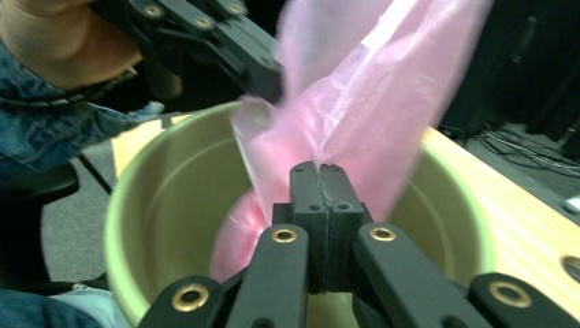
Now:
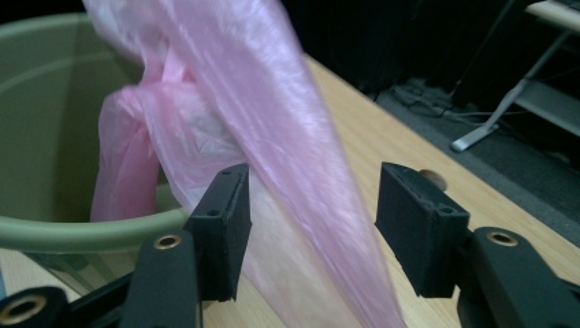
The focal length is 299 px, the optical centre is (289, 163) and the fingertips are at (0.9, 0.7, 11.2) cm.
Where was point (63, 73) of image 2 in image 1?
[218, 150]
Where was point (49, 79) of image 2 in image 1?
[206, 158]
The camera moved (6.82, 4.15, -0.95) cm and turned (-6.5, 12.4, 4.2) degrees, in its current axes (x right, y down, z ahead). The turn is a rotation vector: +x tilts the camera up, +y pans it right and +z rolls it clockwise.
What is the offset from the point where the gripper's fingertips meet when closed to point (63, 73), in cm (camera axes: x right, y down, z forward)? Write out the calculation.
In image 1: (218, 150)
Lens distortion: small
Corrected for the turn = (218, 150) rotated by (6.5, -12.4, -4.2) degrees = (141, 121)
Disparity in x = 141 − 63 = 78 px
Pixels from centre = 141 − 289 = -148 px
Depth = (focal length × move right − pixels from centre × move ahead) ÷ disparity = (299 × 6.82 − (-148) × (-0.95)) ÷ 78 = (2039.18 − 140.6) ÷ 78 = 1898.58 ÷ 78 = 24.3 cm
Right of the camera ≈ -18.6 cm
Down from the camera ≈ -7.5 cm
From the fingertips = (right, down, depth) − fingertips = (-18.6, -7.5, 24.3) − (0.9, 0.7, 11.2) = (-19.5, -8.2, 13.1) cm
Between the fingers? no
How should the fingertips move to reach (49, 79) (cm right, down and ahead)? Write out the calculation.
In image 1: (206, 158)
Lens distortion: small
Corrected for the turn = (206, 158) rotated by (6.5, -12.4, -4.2) degrees = (128, 131)
Disparity in x = 128 − 49 = 79 px
Pixels from centre = 128 − 289 = -161 px
Depth = (focal length × move right − pixels from centre × move ahead) ÷ disparity = (299 × 6.82 − (-161) × (-0.95)) ÷ 79 = (2039.18 − 152.95) ÷ 79 = 1886.23 ÷ 79 = 23.9 cm
Right of the camera ≈ -19.4 cm
Down from the camera ≈ -6.8 cm
From the fingertips = (right, down, depth) − fingertips = (-19.4, -6.8, 23.9) − (0.9, 0.7, 11.2) = (-20.3, -7.5, 12.7) cm
Between the fingers? no
